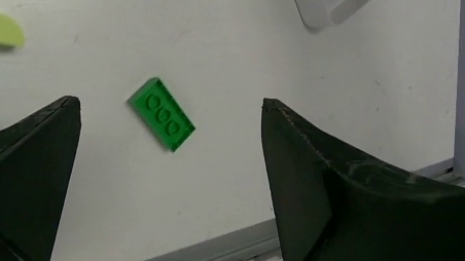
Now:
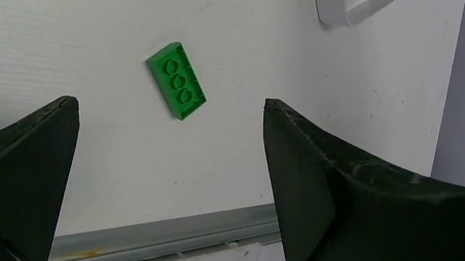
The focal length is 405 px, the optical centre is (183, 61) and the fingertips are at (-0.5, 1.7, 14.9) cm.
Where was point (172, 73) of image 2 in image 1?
[155, 108]
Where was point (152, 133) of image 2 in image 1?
[146, 168]
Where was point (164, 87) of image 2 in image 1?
[149, 123]
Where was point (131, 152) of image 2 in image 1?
[127, 191]
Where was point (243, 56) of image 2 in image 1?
[228, 76]
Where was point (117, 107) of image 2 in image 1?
[105, 150]
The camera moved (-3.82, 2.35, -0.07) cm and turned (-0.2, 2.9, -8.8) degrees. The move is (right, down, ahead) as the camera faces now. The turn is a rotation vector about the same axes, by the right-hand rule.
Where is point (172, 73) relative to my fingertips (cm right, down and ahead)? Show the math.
Same point in image 1: (155, 108)
Lens distortion: small
Corrected for the turn = (155, 108) rotated by (0.2, -2.9, 8.8) degrees = (128, 100)
Shift in x = 128 - 172 = -44 px
Pixels from centre = 128 - 183 = -55 px
Depth = (focal length · move right - pixels from centre · move ahead) / shift = (405 · (-3.82) - (-55) · (-0.07)) / (-44) = (-1547.1 - 3.85) / (-44) = -1550.95 / (-44) = 35.2 cm
Right of the camera = (x - centre x) · depth / focal length = (172 - 183) · 35.2 / 405 = -1.0 cm
Down from the camera = (y - centre y) · depth / focal length = (73 - 61) · 35.2 / 405 = 1.0 cm
Offset = (right, down, depth) - fingertips = (-1.0, 1.0, 35.2) - (-0.5, 1.7, 14.9) = (-0.5, -0.7, 20.3) cm
Would the fingertips close on that exact spot? no
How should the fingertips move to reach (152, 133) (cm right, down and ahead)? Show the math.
Same point in image 1: (146, 168)
Lens distortion: small
Corrected for the turn = (146, 168) rotated by (0.2, -2.9, 8.8) degrees = (109, 159)
Shift in x = 109 - 152 = -43 px
Pixels from centre = 109 - 183 = -74 px
Depth = (focal length · move right - pixels from centre · move ahead) / shift = (405 · (-3.82) - (-74) · (-0.07)) / (-43) = (-1547.1 - 5.18) / (-43) = -1552.28 / (-43) = 36.1 cm
Right of the camera = (x - centre x) · depth / focal length = (152 - 183) · 36.1 / 405 = -2.8 cm
Down from the camera = (y - centre y) · depth / focal length = (133 - 61) · 36.1 / 405 = 6.4 cm
Offset = (right, down, depth) - fingertips = (-2.8, 6.4, 36.1) - (-0.5, 1.7, 14.9) = (-2.3, 4.7, 21.2) cm
Would the fingertips close on that exact spot? no
